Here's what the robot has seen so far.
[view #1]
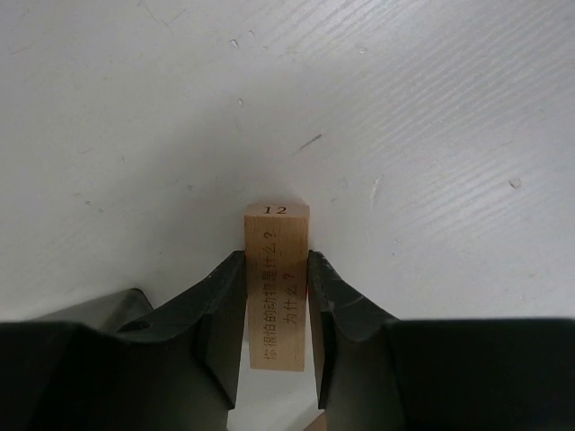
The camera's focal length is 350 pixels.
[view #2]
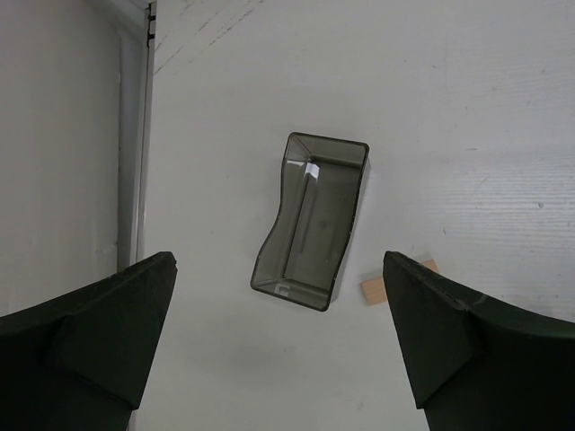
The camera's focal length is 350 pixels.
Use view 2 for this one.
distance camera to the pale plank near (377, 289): 14.0 in
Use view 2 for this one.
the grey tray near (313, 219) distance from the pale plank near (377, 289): 4.1 in
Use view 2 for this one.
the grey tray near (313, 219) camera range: 15.6 in
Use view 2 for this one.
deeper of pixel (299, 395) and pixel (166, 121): Pixel (166, 121)
